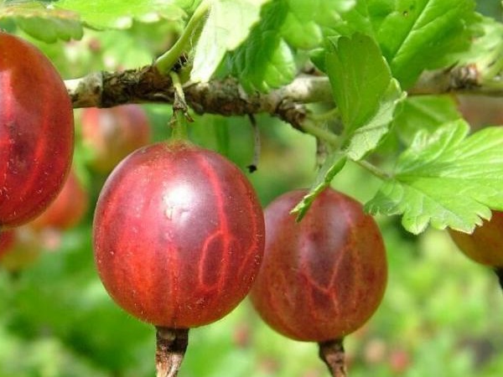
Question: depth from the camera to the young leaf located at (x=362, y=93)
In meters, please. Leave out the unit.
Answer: 0.143

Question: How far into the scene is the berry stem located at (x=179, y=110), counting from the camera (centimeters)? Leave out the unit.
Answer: 14.5

